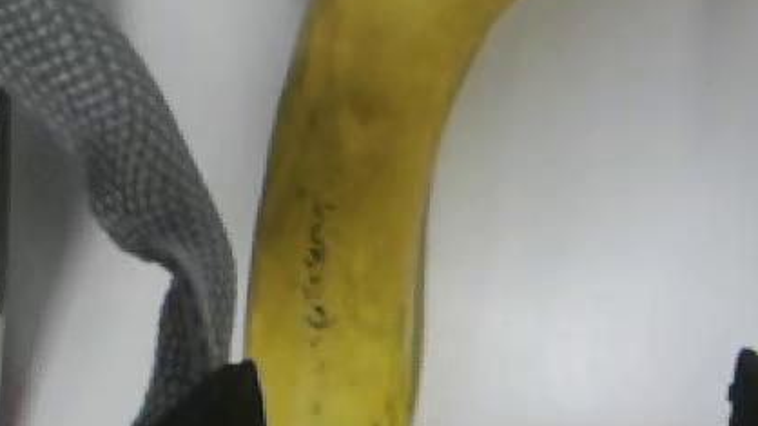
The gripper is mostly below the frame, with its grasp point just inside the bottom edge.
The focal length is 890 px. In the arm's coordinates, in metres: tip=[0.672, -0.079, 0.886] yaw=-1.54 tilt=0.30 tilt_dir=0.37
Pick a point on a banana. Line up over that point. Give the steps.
Banana: pixel (374, 178)
Spot straight below the gripper: (526, 290)
Gap right in the picture: about -0.027 m
Gap up in the picture: about 0.029 m
Picture right, in the arm's axes = (cos(yaw), sin(yaw)) = (cos(-1.54), sin(-1.54)) = (0.031, -1.000)
Picture up, in the arm's axes = (-sin(yaw), cos(yaw)) = (1.000, 0.031)
Move = gap right * picture right + gap up * picture up = -0.027 * (0.031, -1.000) + 0.029 * (1.000, 0.031) = (0.028, 0.028) m
Target = tip + move = (0.672, -0.079) + (0.028, 0.028) = (0.700, -0.051) m
Length of the move = sqrt(0.028^2 + 0.028^2) = 0.040 m
Lined up to begin with (within 0.02 m)? 0.040 >= 0.02, so no
